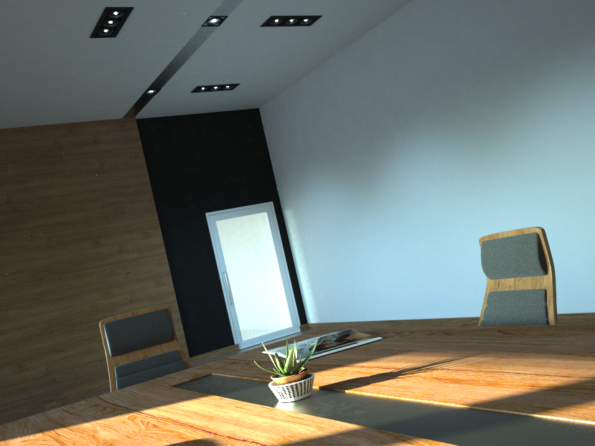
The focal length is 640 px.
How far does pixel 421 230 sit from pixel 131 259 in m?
4.06

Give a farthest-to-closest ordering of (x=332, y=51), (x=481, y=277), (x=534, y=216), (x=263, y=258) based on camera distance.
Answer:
(x=263, y=258) > (x=332, y=51) > (x=481, y=277) > (x=534, y=216)

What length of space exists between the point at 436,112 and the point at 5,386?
6.24 metres

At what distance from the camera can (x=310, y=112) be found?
929cm

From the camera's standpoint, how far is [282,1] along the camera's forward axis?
6409 millimetres

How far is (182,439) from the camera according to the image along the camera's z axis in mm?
1720

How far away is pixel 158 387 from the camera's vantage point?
8.90 ft

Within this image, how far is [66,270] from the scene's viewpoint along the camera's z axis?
847 centimetres

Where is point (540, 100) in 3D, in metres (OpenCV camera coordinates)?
(2.27, -1.15, 6.08)

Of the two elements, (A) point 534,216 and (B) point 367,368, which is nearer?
(B) point 367,368

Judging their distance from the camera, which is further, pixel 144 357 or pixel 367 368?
pixel 144 357

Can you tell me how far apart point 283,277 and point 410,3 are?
470cm

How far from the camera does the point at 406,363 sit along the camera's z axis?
209 cm

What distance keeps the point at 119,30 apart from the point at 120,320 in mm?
3731

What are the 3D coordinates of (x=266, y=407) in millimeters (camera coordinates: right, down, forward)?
(-93, 556, 1887)

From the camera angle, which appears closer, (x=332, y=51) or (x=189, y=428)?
(x=189, y=428)

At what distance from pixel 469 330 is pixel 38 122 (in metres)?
7.49

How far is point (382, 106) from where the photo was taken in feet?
26.1

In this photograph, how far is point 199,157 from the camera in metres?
9.83

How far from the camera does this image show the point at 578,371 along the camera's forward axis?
155cm

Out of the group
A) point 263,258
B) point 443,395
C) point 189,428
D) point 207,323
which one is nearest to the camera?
point 443,395

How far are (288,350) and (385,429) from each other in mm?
641

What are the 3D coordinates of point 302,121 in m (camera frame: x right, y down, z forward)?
(0.07, -1.50, 9.50)
